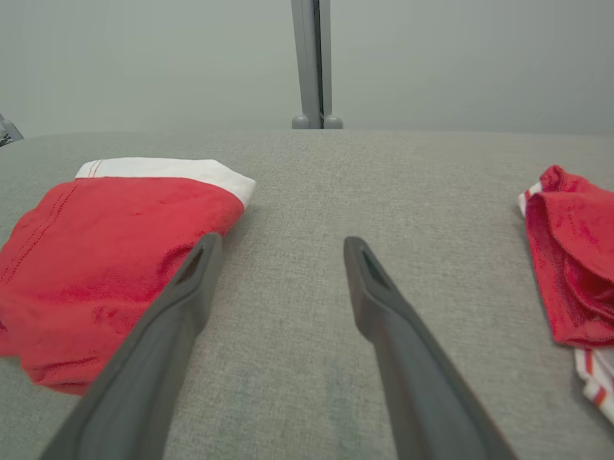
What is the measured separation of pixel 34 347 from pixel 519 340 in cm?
24.0

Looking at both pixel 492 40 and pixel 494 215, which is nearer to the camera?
pixel 494 215

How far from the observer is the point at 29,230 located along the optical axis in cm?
19.5

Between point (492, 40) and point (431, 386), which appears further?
point (492, 40)

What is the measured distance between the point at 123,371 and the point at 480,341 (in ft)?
0.566

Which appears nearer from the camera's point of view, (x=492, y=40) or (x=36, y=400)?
(x=36, y=400)

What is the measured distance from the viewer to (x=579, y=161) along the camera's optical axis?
0.292m

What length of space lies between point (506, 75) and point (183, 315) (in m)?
0.650

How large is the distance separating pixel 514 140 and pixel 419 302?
246mm

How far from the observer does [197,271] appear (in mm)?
87

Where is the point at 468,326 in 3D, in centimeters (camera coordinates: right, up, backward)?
(8.8, -5.3, -17.7)

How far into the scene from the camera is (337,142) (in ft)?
1.153

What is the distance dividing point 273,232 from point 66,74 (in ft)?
2.830

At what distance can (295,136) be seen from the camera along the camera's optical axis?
1.242 ft

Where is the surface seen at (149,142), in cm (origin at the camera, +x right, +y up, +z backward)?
(-21.0, 11.8, -40.1)

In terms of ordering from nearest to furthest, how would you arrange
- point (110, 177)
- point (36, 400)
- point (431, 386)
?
1. point (431, 386)
2. point (36, 400)
3. point (110, 177)

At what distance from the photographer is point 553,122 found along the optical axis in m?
0.569

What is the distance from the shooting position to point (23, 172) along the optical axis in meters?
0.372

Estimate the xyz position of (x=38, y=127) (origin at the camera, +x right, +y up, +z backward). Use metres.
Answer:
(-0.834, 0.320, -0.896)

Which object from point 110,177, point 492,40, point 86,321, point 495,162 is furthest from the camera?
point 492,40

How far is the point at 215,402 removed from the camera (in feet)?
0.525

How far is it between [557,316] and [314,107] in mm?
587

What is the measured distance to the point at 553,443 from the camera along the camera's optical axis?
139 millimetres
